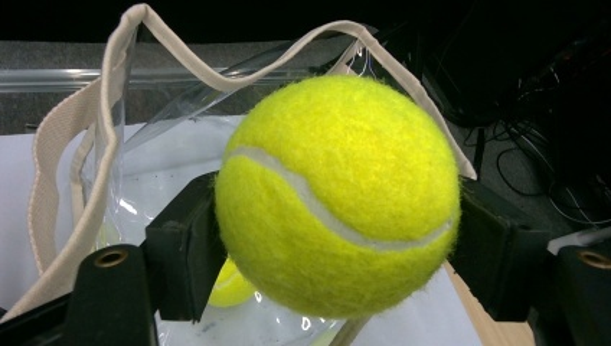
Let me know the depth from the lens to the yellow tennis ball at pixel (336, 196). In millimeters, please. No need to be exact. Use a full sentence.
The distance between the camera and the yellow tennis ball at pixel (336, 196) comes out to 60 millimeters.
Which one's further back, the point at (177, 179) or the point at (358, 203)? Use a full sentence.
In this photo, of the point at (177, 179) and the point at (358, 203), the more distant one is the point at (177, 179).
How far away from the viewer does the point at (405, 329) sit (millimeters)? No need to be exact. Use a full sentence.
The point at (405, 329) lies at roughly 325 millimeters from the camera.
